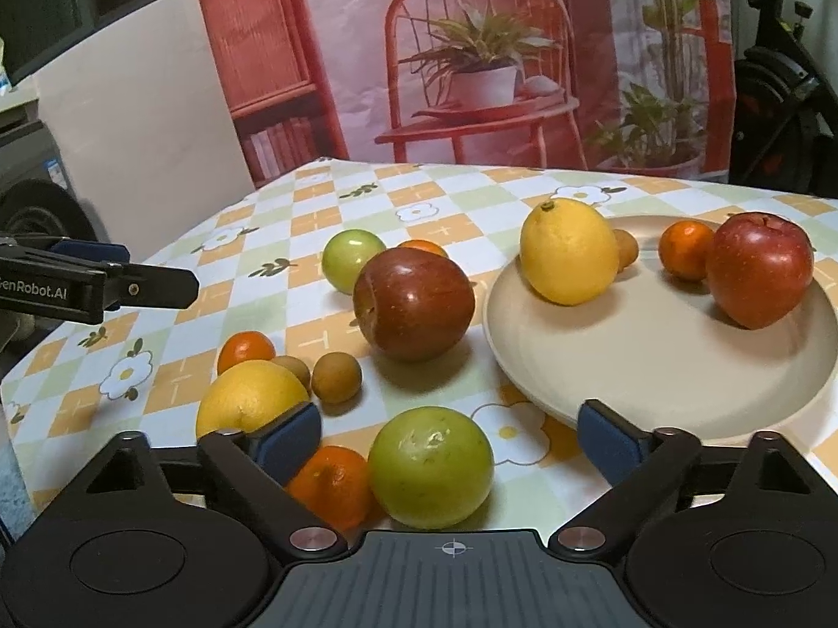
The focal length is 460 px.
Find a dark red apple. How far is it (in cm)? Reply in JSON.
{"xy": [413, 303], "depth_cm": 21.9}
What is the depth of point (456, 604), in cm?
4.6
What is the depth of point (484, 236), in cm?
36.7
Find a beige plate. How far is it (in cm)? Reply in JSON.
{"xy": [665, 379], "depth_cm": 20.0}
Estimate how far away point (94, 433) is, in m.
0.237
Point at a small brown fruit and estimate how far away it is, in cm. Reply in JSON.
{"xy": [625, 249], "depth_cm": 26.8}
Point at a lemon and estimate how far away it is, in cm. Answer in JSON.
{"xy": [567, 251], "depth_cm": 23.0}
